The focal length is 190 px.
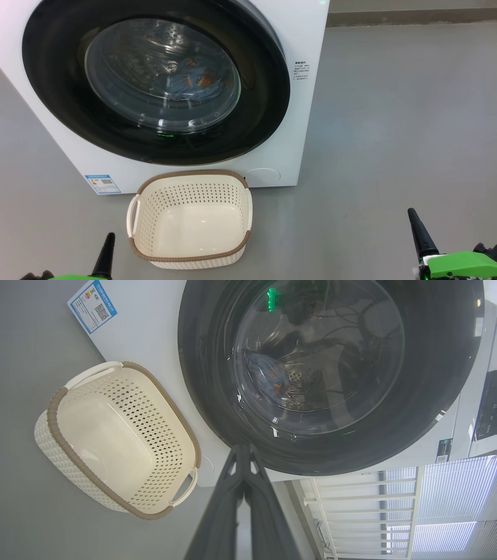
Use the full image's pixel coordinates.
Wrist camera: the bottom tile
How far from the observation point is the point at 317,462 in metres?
0.403

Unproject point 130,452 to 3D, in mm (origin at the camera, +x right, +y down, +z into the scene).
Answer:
(-295, 91, 473)

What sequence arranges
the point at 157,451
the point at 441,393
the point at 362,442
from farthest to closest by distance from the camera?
the point at 157,451 > the point at 362,442 > the point at 441,393

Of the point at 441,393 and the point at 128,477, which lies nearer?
the point at 441,393

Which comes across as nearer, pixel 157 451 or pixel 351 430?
pixel 351 430

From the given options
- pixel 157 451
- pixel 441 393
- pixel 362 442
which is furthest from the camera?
pixel 157 451

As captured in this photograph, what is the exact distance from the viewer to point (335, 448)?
38.6cm

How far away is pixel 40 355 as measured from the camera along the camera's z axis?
13.41 inches

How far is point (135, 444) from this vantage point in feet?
1.584

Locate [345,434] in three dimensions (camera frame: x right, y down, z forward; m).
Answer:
(0.198, 0.037, 0.378)

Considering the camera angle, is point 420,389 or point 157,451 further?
point 157,451

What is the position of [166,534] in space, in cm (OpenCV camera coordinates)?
(-22.0, 32.1, 50.5)

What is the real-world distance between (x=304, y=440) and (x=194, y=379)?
259mm

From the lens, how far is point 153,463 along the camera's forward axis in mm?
485

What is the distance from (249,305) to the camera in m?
0.319

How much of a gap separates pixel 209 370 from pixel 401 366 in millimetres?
330

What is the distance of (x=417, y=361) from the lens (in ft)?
0.931

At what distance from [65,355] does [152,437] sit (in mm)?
254

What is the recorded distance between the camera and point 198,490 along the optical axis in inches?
25.92

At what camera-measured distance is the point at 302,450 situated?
40.7cm

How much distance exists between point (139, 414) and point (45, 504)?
230 mm

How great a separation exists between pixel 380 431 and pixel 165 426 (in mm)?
464

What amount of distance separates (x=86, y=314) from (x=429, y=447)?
2.409ft
